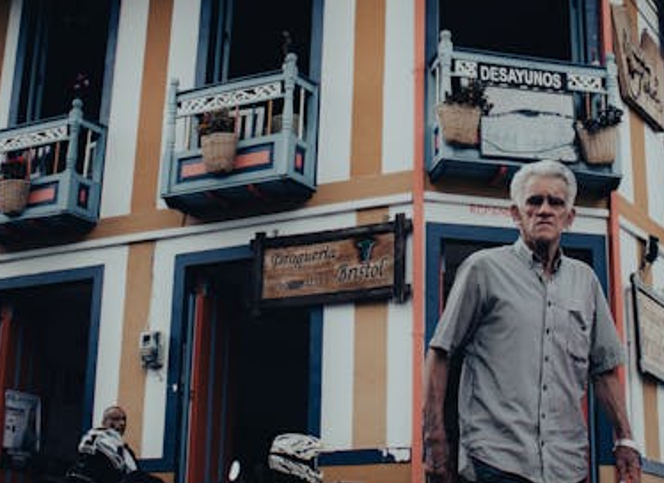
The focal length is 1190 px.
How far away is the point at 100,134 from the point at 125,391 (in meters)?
2.81

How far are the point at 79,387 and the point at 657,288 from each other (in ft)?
25.4

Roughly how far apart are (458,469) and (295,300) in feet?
21.3

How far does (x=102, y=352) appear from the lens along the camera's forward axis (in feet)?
39.8

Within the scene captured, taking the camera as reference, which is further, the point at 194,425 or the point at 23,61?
the point at 23,61

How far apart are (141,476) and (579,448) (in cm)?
388

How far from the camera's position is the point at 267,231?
37.3 feet

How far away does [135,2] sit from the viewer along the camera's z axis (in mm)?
13027

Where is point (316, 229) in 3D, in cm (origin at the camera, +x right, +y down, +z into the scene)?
(-14, -11, 1111)

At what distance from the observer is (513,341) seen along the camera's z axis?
461 centimetres

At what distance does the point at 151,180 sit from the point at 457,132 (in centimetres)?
352

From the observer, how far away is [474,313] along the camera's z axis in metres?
4.61

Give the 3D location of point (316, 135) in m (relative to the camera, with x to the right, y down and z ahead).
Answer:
(-0.15, -1.01, 11.32)

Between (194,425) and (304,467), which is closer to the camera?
(304,467)

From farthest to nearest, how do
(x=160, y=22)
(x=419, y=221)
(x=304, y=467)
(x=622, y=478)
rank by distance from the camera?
1. (x=160, y=22)
2. (x=419, y=221)
3. (x=304, y=467)
4. (x=622, y=478)

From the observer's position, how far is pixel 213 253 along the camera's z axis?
38.3ft

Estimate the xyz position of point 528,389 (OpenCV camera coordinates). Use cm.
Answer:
(74, 56, 455)

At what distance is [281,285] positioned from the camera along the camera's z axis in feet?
36.5

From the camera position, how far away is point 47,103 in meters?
14.2

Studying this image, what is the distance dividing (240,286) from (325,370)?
191cm

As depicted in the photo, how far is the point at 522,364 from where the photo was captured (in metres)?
4.59

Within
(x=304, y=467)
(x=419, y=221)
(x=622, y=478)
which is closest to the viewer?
(x=622, y=478)
